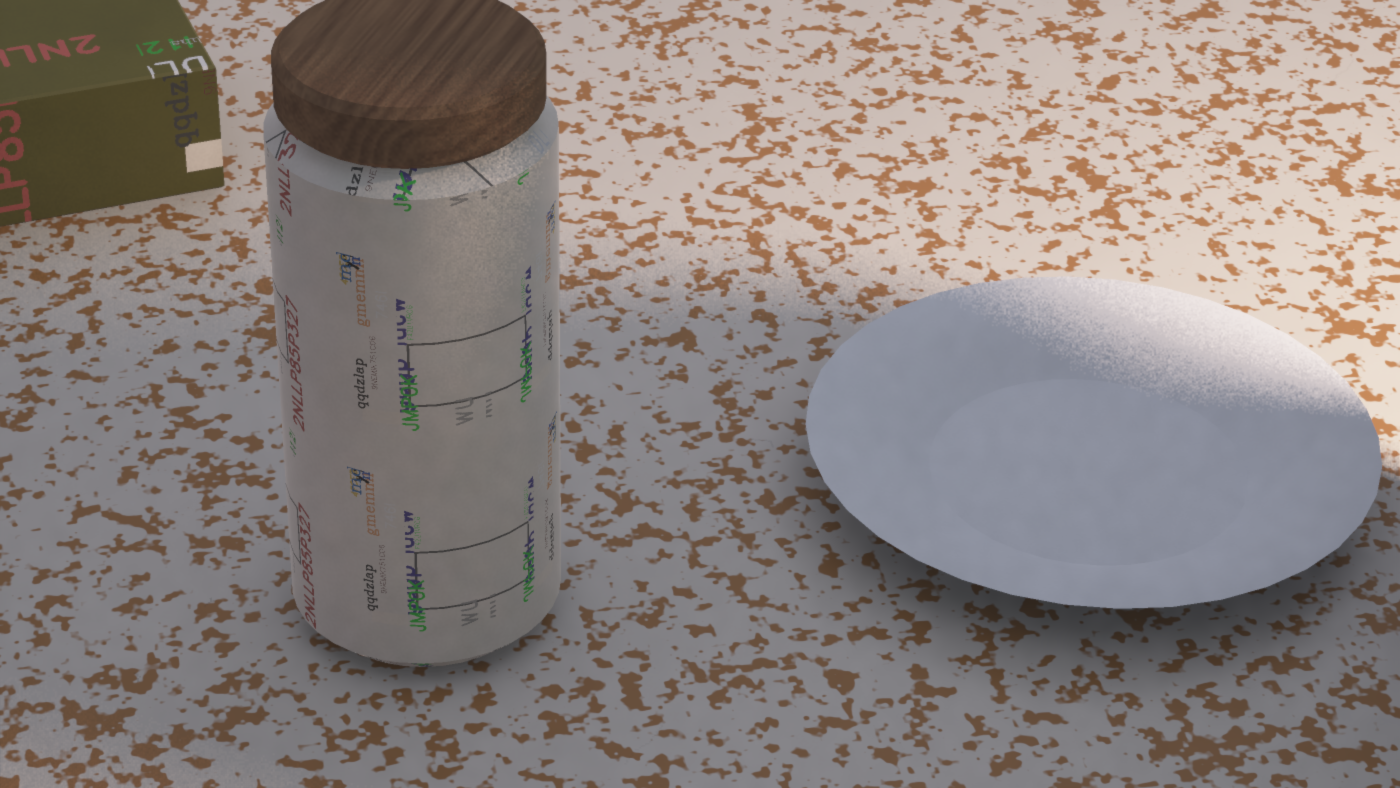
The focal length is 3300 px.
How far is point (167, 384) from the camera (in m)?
0.879
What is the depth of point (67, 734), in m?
0.761
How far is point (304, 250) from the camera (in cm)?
72.1
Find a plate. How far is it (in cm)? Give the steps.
Position in the image: (1093, 442)
Edge pixels: (806, 420), (1381, 464)
Apparent size = √((1381 − 806)² + (464 − 420)²) = 577 px
Real size ≈ 14.5 cm
Depth = focal length × real size ÷ apparent size = 3300 × 14.5 ÷ 577 = 82.9 cm
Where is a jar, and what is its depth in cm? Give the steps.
Position in the image: (417, 323)
Edge pixels: (276, 334), (559, 332)
Apparent size = √((559 − 276)² + (334 − 332)²) = 283 px
Real size ≈ 6.4 cm
Depth = focal length × real size ÷ apparent size = 3300 × 6.4 ÷ 283 = 74.6 cm
